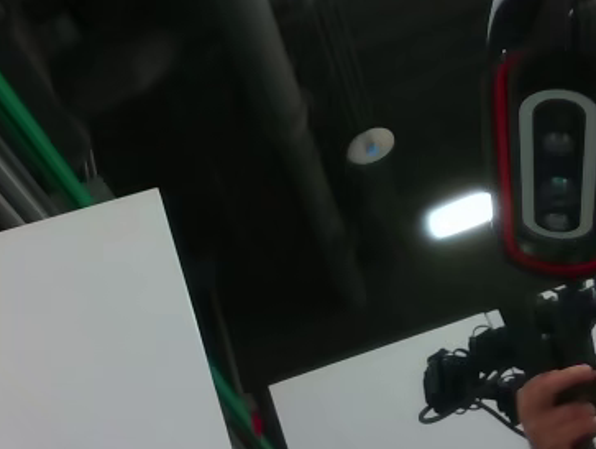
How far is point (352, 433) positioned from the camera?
1525mm

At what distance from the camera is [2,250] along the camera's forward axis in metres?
1.164

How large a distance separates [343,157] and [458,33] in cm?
67.2

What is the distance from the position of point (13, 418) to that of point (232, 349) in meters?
3.435

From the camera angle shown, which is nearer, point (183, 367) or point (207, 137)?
point (183, 367)

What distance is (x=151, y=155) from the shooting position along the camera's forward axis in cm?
360.9

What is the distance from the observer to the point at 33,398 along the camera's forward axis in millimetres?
1033

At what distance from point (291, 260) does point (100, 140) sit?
1056mm

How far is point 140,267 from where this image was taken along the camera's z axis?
3.686 ft

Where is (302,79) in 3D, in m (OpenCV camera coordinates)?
(0.017, -0.521, 3.609)

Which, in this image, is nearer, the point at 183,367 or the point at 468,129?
the point at 183,367

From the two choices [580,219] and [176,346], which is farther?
[176,346]

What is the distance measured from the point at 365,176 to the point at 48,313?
302.6cm

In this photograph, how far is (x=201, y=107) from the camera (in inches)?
136.90

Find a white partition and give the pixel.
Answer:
(33, 416)

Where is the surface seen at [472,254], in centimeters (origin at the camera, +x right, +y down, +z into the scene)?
(73.9, 12.7, 430.3)

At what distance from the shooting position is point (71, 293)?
43.78 inches

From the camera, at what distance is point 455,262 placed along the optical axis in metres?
4.313
